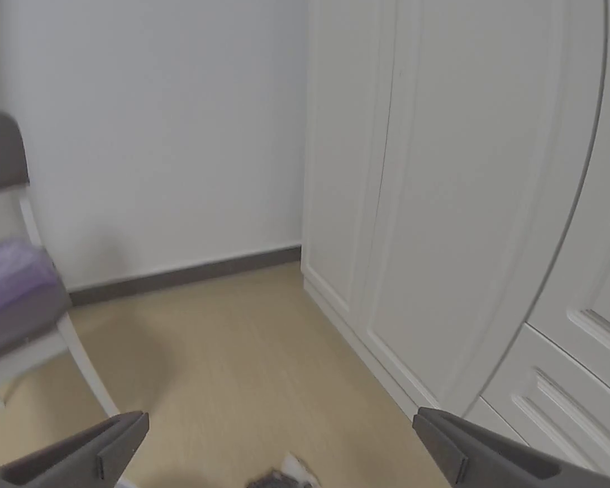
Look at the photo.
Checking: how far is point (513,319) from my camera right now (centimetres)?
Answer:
About 40.8 cm.
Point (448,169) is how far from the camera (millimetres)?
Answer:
About 497 mm.
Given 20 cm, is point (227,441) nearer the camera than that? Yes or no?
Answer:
No.
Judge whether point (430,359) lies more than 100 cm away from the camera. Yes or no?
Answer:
No.
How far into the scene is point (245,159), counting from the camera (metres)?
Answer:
About 1.101 m.
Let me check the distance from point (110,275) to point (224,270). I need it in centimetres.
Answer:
About 49.2 cm.
